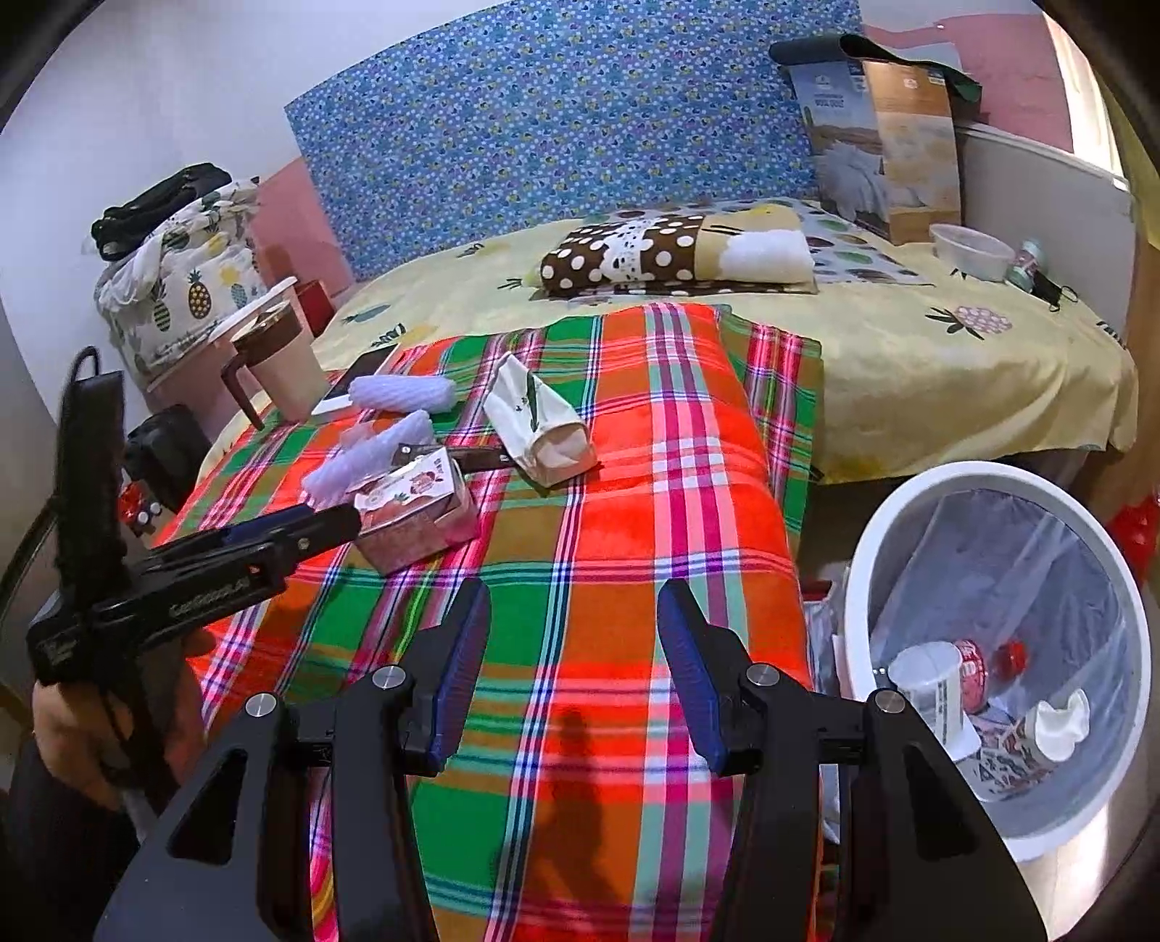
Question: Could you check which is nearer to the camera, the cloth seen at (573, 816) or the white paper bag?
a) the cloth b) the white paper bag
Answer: a

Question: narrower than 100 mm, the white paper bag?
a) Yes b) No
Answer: a

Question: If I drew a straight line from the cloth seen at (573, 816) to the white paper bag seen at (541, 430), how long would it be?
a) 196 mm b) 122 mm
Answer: a

